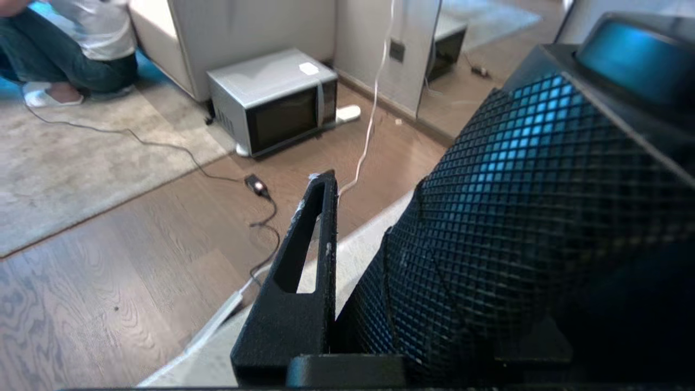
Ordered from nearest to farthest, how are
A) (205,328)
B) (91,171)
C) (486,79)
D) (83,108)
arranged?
1. (205,328)
2. (91,171)
3. (83,108)
4. (486,79)

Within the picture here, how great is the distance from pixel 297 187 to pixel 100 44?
1.082 m

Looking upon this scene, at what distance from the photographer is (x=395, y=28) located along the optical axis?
1.463m

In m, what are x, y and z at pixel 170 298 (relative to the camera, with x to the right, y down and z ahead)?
(-0.534, 0.297, 1.045)

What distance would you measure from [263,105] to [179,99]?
0.640 metres

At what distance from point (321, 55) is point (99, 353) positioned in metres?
1.499

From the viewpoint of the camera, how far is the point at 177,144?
4.848 feet

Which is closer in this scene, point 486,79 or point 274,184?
point 274,184

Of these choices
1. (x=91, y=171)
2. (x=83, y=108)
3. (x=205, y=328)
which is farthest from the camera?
(x=83, y=108)

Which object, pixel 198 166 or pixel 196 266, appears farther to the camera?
pixel 198 166

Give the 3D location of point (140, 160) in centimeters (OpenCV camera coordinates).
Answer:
(-84.1, -16.1, 140.5)

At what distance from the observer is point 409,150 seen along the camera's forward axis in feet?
5.153

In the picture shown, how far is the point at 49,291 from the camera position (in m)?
1.037

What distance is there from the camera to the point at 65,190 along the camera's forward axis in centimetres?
128.6

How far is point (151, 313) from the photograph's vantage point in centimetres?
101.3

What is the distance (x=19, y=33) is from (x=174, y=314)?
133.3 cm

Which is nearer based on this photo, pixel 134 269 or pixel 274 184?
pixel 134 269

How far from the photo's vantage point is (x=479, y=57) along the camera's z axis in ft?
7.089

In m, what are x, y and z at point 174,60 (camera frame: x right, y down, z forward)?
(-0.706, -0.568, 1.411)

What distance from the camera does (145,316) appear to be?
1.008m

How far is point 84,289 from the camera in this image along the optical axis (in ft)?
3.441

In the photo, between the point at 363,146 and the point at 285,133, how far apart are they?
343 mm

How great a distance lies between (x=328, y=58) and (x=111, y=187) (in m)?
1.154
